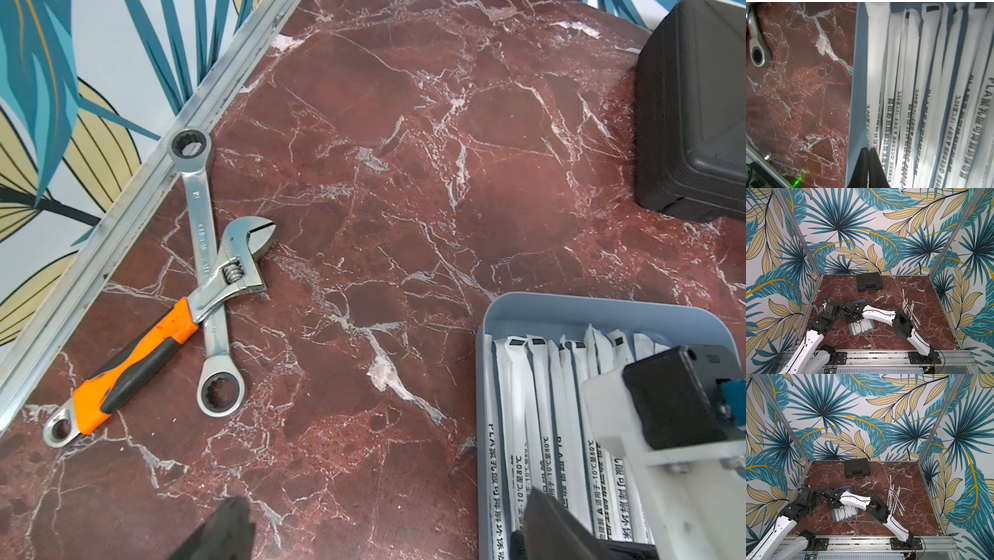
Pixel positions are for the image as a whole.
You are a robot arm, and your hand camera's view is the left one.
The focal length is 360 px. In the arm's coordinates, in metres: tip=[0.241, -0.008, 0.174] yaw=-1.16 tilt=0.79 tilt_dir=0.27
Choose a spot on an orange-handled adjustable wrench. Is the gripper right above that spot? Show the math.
Orange-handled adjustable wrench: pixel (140, 367)
Going straight down, the gripper lands at: (357, 461)
Error right in the picture ≈ -0.151 m
Error up in the picture ≈ 0.059 m
Picture right, in the arm's axes = (cos(yaw), sin(yaw)) = (cos(-1.16), sin(-1.16)) = (0.399, -0.917)
Picture up, in the arm's axes = (-sin(yaw), cos(yaw)) = (0.917, 0.399)
Move = error right × picture right + error up × picture up = -0.151 × (0.399, -0.917) + 0.059 × (0.917, 0.399) = (-0.006, 0.162) m
New position = tip + move = (0.241, -0.008) + (-0.006, 0.162) = (0.235, 0.154) m
Length of the move = √((-0.006)² + 0.162²) = 0.162 m
Lined up (within 0.02 m)? 0.162 ≥ 0.02, so no
